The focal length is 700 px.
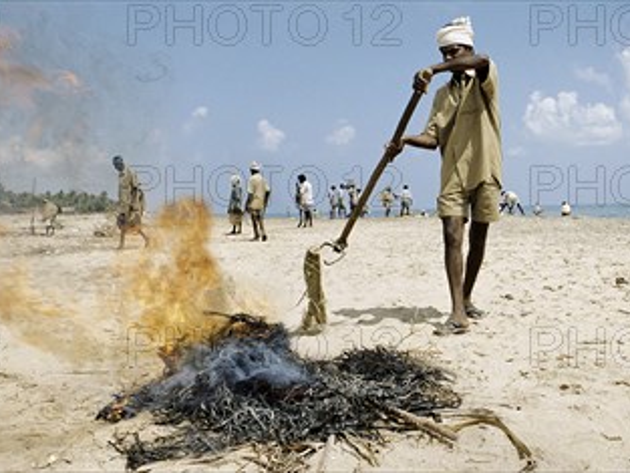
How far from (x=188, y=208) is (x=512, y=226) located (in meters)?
15.0

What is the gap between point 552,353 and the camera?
15.2 ft

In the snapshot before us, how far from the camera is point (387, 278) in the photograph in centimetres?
782

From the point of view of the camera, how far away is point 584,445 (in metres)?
3.28

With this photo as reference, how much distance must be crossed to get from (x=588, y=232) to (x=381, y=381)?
14.1 metres

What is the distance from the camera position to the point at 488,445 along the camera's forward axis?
3224 mm

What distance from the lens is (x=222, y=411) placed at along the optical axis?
3.58 metres

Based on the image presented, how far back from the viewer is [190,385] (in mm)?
3857

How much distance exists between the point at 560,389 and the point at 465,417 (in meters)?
0.85

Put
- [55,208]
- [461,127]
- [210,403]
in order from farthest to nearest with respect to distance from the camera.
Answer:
1. [55,208]
2. [461,127]
3. [210,403]

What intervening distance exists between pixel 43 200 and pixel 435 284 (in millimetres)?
14673

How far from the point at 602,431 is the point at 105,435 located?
254cm

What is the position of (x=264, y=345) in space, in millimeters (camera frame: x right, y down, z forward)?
(-308, 666, 4297)

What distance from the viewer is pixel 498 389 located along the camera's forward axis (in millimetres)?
4006

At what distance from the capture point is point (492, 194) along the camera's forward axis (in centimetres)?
525

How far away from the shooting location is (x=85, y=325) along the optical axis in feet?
21.5

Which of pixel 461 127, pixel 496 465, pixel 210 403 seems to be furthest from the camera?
pixel 461 127

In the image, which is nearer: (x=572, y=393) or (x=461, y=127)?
(x=572, y=393)

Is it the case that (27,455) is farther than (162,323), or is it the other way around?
(162,323)

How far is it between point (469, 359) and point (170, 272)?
2.76 metres

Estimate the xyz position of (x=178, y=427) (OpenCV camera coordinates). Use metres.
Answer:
(-0.70, 0.99, 3.62)

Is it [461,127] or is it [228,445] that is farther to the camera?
[461,127]

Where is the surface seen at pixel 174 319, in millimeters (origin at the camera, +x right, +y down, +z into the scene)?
(-1081, 634, 5393)
